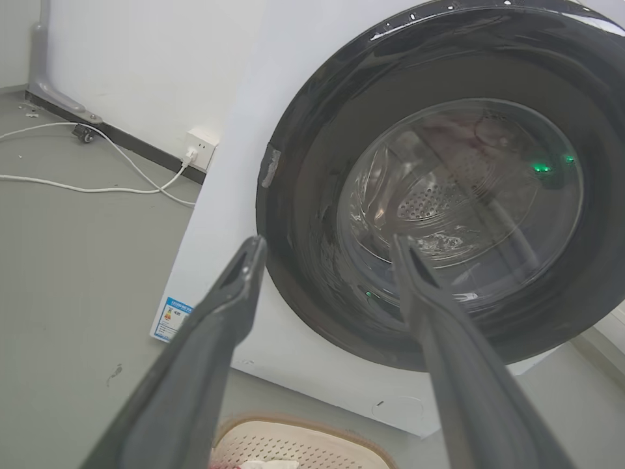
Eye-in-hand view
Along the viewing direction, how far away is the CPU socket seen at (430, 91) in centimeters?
The camera can't see the CPU socket from here.
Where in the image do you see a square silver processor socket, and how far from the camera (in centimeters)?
The camera can't see the square silver processor socket from here.
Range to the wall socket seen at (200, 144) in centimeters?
Roughly 107.7 centimetres from the viewpoint.
